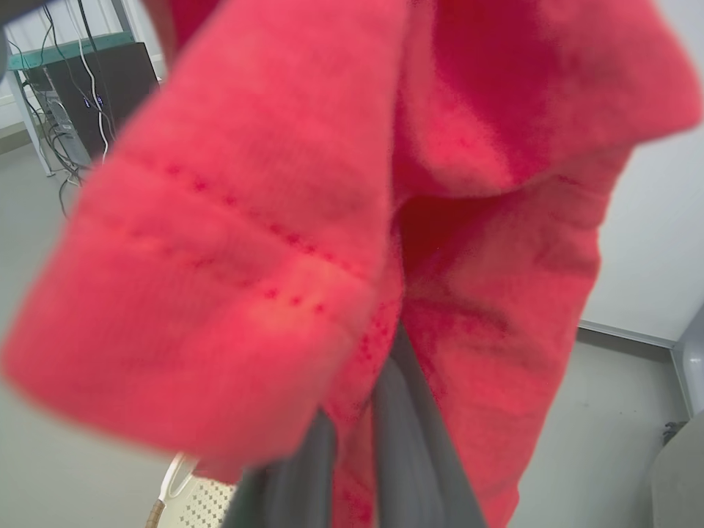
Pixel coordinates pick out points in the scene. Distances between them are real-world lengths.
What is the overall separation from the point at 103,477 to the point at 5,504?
163mm

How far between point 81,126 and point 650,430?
2.033m

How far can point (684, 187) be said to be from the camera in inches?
18.03

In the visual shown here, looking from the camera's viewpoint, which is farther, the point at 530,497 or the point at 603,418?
the point at 603,418

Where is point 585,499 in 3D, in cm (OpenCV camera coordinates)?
(33.7, 34.2, 49.8)

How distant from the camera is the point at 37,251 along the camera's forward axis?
1.146m

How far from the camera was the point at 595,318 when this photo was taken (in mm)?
639

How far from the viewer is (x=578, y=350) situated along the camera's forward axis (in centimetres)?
68.7

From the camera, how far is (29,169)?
174.8 cm

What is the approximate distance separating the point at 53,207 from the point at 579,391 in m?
1.817

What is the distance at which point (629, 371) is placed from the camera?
64.6 centimetres

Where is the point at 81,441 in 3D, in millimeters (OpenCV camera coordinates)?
(-482, 316, 626)

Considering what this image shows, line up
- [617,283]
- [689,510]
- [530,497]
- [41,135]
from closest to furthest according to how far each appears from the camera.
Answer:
1. [689,510]
2. [530,497]
3. [617,283]
4. [41,135]

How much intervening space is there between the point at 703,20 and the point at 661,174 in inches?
7.23

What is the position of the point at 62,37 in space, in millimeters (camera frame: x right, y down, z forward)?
(-1114, -871, 1324)

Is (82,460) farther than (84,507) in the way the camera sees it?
Yes

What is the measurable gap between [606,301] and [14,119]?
10.030 feet

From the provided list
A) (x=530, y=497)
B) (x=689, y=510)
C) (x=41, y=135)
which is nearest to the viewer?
(x=689, y=510)

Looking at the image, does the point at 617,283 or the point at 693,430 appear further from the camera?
the point at 617,283

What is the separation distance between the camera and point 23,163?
182.8cm

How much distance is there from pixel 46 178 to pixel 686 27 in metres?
2.199

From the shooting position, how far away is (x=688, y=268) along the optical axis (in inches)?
20.32

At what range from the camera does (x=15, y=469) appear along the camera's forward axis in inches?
23.63
